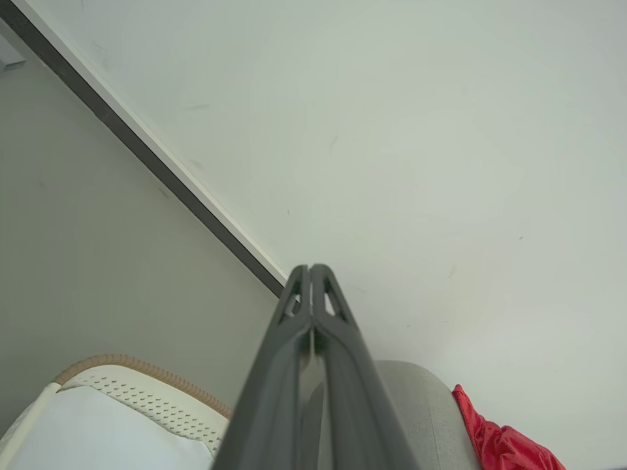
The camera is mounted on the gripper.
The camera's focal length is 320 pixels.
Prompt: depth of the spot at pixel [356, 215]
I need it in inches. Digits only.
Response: 28.5

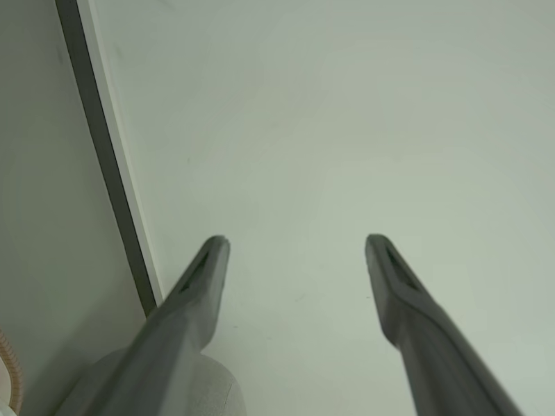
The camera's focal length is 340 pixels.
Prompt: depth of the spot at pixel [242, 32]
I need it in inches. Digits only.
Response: 22.9

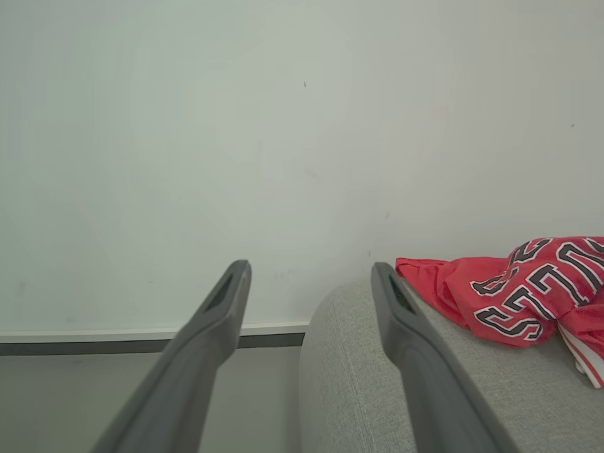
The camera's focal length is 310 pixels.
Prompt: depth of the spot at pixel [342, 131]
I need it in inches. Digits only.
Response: 23.2

